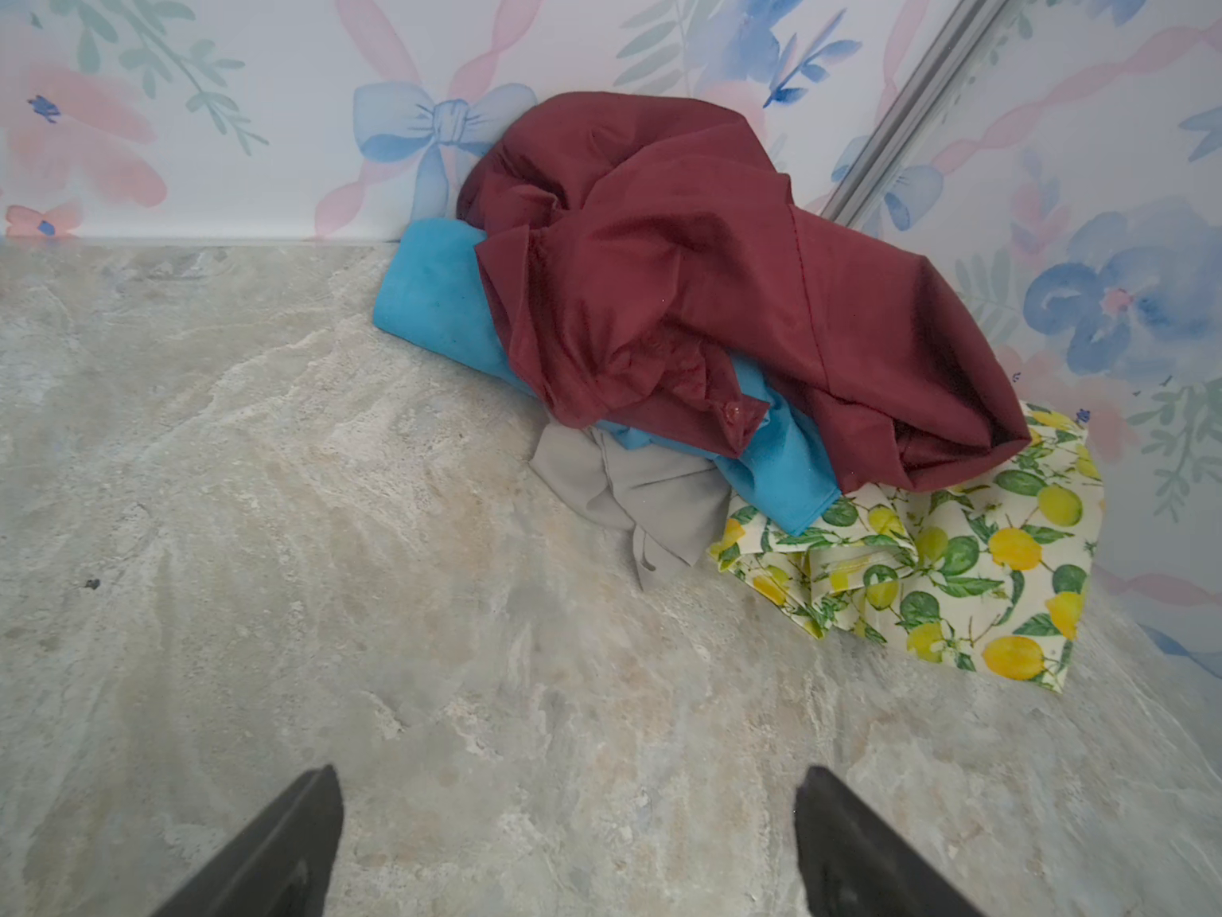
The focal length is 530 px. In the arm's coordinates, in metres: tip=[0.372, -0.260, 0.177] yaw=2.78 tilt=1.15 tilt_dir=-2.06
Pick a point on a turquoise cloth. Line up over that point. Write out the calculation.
Turquoise cloth: pixel (433, 306)
Going straight down, the gripper lands at: (447, 881)
Offset right in the picture ≈ -0.054 m
Offset up in the picture ≈ 0.315 m
Picture right, in the arm's axes = (cos(yaw), sin(yaw)) = (cos(2.78), sin(2.78)) = (-0.935, 0.354)
Picture up, in the arm's axes = (-sin(yaw), cos(yaw)) = (-0.354, -0.935)
Move = offset right × picture right + offset up × picture up = -0.054 × (-0.935, 0.354) + 0.315 × (-0.354, -0.935) = (-0.061, -0.314) m
Target = tip + move = (0.372, -0.260) + (-0.061, -0.314) = (0.311, -0.574) m
Distance to move = √((-0.061)² + (-0.314)²) = 0.320 m
Already lined up (within 0.02 m)? 0.320 ≥ 0.02, so no
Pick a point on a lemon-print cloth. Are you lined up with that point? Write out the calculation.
Lemon-print cloth: pixel (953, 575)
Going straight down, the gripper lands at: (447, 881)
Offset right in the picture ≈ 0.249 m
Offset up in the picture ≈ 0.127 m
Picture right, in the arm's axes = (cos(yaw), sin(yaw)) = (cos(2.78), sin(2.78)) = (-0.935, 0.354)
Picture up, in the arm's axes = (-sin(yaw), cos(yaw)) = (-0.354, -0.935)
Move = offset right × picture right + offset up × picture up = 0.249 × (-0.935, 0.354) + 0.127 × (-0.354, -0.935) = (-0.278, -0.031) m
Target = tip + move = (0.372, -0.260) + (-0.278, -0.031) = (0.094, -0.291) m
Distance to move = √((-0.278)² + (-0.031)²) = 0.280 m
Lined up (within 0.02 m)? 0.280 ≥ 0.02, so no
